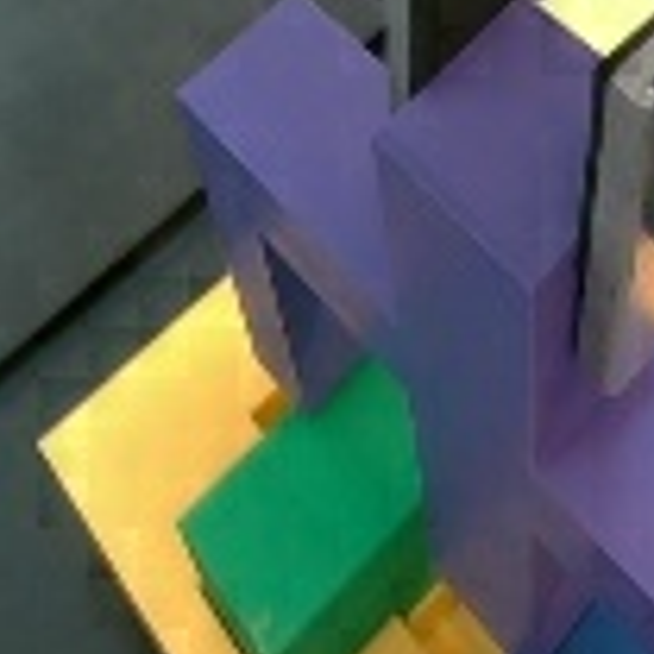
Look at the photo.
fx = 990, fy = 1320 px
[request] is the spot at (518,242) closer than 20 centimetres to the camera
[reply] yes
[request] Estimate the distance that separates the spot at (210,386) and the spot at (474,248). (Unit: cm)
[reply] Best guess: 16 centimetres.
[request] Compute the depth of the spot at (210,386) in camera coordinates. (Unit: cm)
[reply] Estimated at 29 centimetres.
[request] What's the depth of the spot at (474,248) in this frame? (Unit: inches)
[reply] 5 inches or so.
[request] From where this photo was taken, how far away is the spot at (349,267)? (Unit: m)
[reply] Around 0.18 metres.
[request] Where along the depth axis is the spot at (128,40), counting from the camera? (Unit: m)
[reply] Maybe 0.38 metres.
